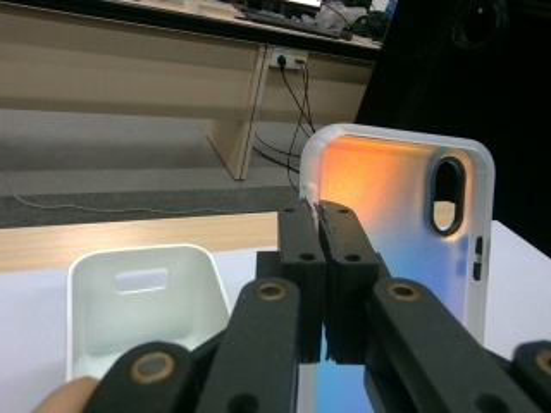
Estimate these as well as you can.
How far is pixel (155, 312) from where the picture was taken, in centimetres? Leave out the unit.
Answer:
29.6
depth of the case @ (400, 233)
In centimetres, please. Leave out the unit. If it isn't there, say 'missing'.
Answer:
15.0
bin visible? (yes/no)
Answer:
Yes.
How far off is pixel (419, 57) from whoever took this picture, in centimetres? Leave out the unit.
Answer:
132.9
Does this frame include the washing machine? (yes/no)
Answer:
No.
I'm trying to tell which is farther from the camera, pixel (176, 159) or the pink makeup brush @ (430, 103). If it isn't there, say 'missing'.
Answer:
missing
